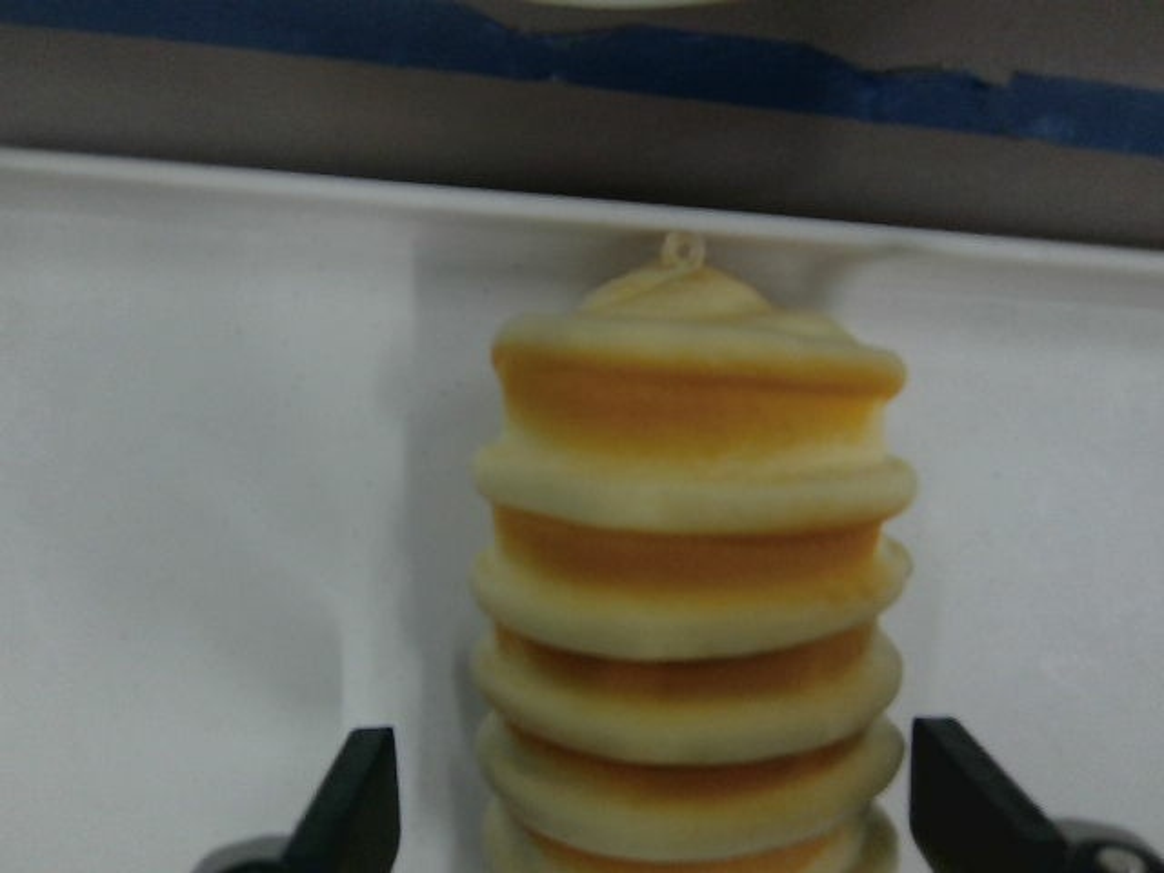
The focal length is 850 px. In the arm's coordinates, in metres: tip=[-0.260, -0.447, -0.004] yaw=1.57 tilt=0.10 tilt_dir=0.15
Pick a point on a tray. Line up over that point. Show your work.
Tray: at (248, 395)
Spot straight below the gripper: (647, 739)
Error right in the picture ≈ -0.068 m
Error up in the picture ≈ 0.068 m
Picture right, in the arm's axes = (cos(yaw), sin(yaw)) = (cos(1.57), sin(1.57)) = (0.001, 1.000)
Picture up, in the arm's axes = (-sin(yaw), cos(yaw)) = (-1.000, 0.001)
Move = error right × picture right + error up × picture up = -0.068 × (0.001, 1.000) + 0.068 × (-1.000, 0.001) = (-0.068, -0.068) m
Goal = tip + move = (-0.260, -0.447) + (-0.068, -0.068) = (-0.328, -0.515) m
Distance to move = √((-0.068)² + (-0.068)²) = 0.096 m
Lined up before moving (within 0.02 m)? 0.096 ≥ 0.02, so no
